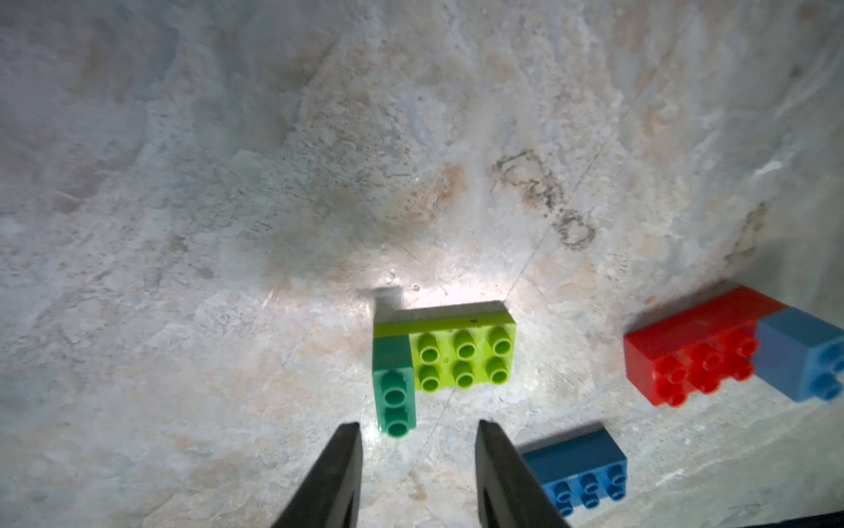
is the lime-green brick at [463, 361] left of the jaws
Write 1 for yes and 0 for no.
0
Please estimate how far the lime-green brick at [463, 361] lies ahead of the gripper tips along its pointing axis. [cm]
~4cm
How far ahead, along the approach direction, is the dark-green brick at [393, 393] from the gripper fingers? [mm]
~17mm
